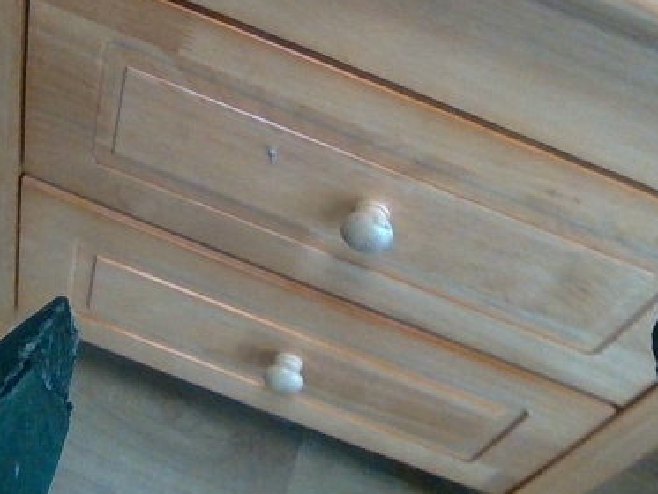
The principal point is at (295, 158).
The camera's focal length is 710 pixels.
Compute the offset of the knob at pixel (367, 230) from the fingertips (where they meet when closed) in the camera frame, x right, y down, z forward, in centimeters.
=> (2.6, 1.1, 23.1)
